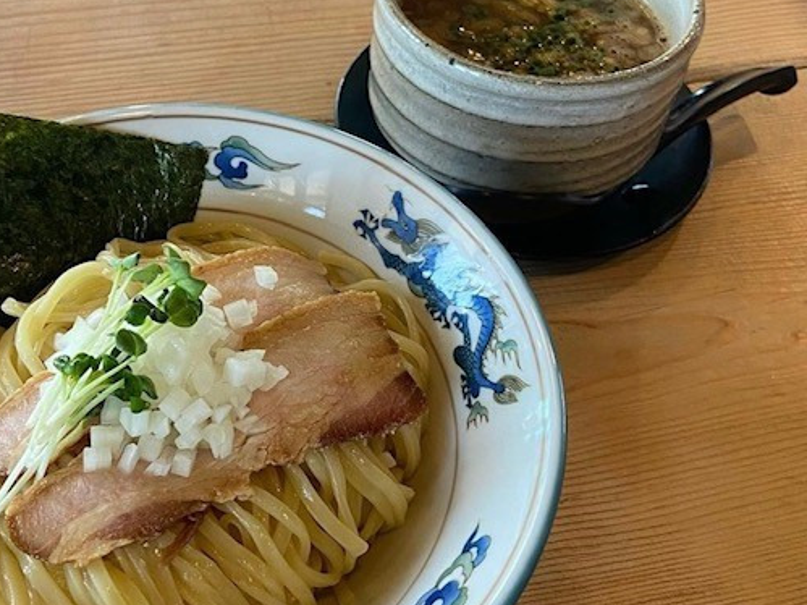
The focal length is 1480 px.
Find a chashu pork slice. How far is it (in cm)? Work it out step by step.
Pixel: (291, 424)
Edge pixels: (26, 550), (395, 343)
Apparent size = √((395 − 26)² + (550 − 343)²) = 423 px
Physical size ≈ 12.3 cm
Depth = focal length × physical size ÷ apparent size = 1480 × 12.3 ÷ 423 = 43.0 cm
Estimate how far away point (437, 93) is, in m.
0.477
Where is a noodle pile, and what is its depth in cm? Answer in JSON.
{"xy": [169, 571], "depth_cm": 42.6}
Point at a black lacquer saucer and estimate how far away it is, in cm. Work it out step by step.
Pixel: (608, 211)
Edge pixels: (343, 130), (709, 175)
Apparent size = √((709 − 343)² + (175 − 130)²) = 369 px
Physical size ≈ 13.2 cm
Depth = focal length × physical size ÷ apparent size = 1480 × 13.2 ÷ 369 = 52.9 cm
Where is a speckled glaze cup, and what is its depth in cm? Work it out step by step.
Pixel: (528, 107)
Edge pixels: (369, 97), (702, 13)
Apparent size = √((702 − 369)² + (97 − 13)²) = 343 px
Physical size ≈ 11.3 cm
Depth = focal length × physical size ÷ apparent size = 1480 × 11.3 ÷ 343 = 48.8 cm
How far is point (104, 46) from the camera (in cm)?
60.1
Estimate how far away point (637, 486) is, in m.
0.477
